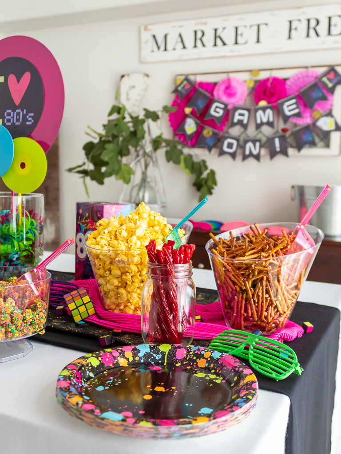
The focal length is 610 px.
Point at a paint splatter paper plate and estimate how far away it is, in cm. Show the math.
Position in the image: (158, 390)
Edge pixels: (56, 390), (256, 393)
Size in pixels = sqrt((256 - 56)^2 + (393 - 390)^2) = 200 px
Actual size: about 24.7 cm
Distance from the camera = focal length * actual size / size in pixels = 610 * 24.7 / 200 = 75.3 cm
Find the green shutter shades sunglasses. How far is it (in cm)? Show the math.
Position in the image: (259, 353)
Edge pixels: (216, 336), (302, 370)
Size in pixels = sqrt((302 - 216)^2 + (370 - 336)^2) = 92 px
Actual size: about 12.7 cm
Distance from the camera = focal length * actual size / size in pixels = 610 * 12.7 / 92 = 84.2 cm
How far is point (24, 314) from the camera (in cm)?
83.8
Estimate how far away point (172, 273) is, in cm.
85.8
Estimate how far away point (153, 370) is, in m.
0.81
